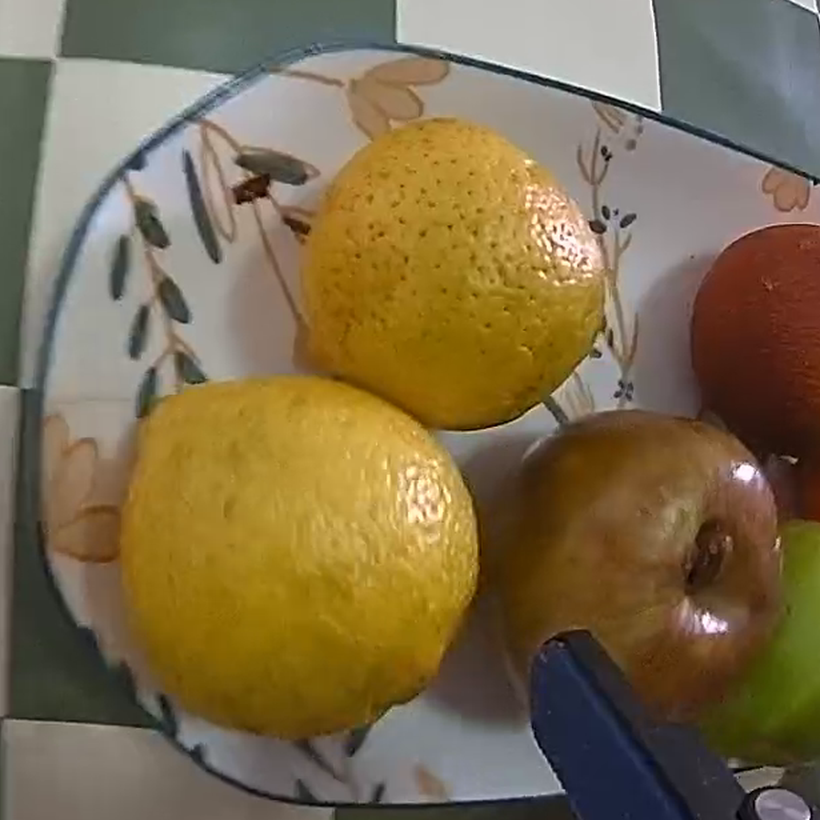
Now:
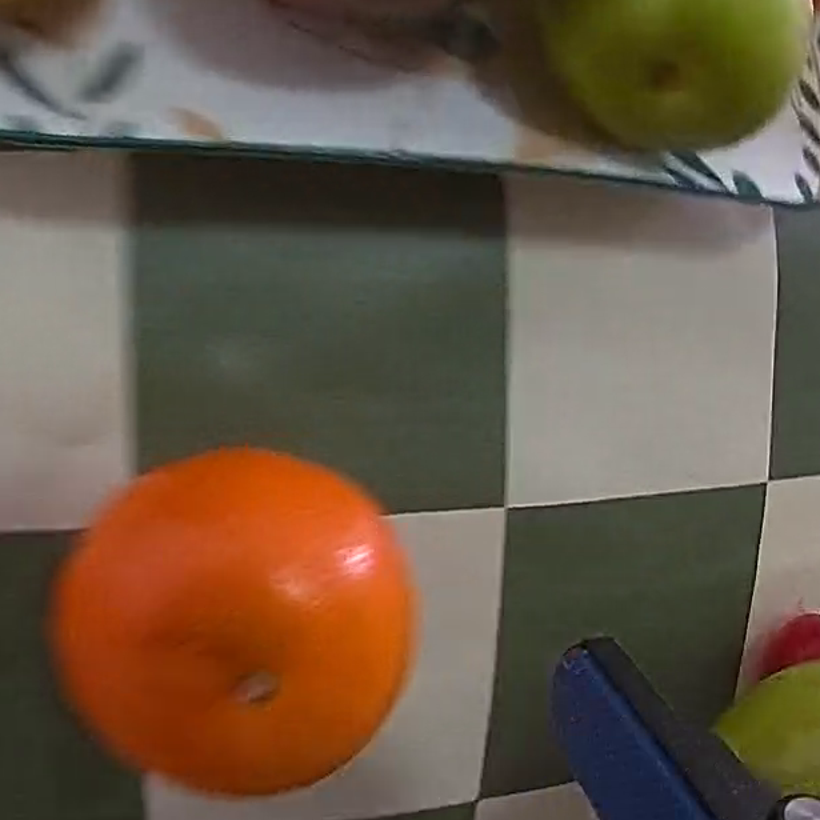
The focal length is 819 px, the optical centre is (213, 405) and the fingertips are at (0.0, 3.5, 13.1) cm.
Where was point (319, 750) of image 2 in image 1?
out of view
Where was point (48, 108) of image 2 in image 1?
[324, 771]
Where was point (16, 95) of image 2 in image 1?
[301, 758]
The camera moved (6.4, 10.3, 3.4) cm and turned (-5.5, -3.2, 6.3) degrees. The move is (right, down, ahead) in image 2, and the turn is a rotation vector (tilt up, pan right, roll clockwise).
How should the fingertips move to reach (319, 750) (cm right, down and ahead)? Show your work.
In image 1: out of view, so can't triangulate
Estimated depth ≈ 11.5 cm
Right of the camera ≈ 1.6 cm
Down from the camera ≈ 5.2 cm
From the fingertips = (right, down, depth) - fingertips = (1.6, 5.2, 11.5) - (0.0, 3.5, 13.1) = (1.6, 1.7, -1.6) cm
Between the fingers? maybe
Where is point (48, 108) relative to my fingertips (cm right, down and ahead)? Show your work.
In image 1: (324, 771)
Lens distortion: too large to triangulate
Estimated depth ≈ 13.2 cm
Right of the camera ≈ -2.8 cm
Down from the camera ≈ -5.1 cm
From the fingertips = (right, down, depth) - fingertips = (-2.8, -5.1, 13.2) - (0.0, 3.5, 13.1) = (-2.8, -8.6, 0.1) cm
Between the fingers? no
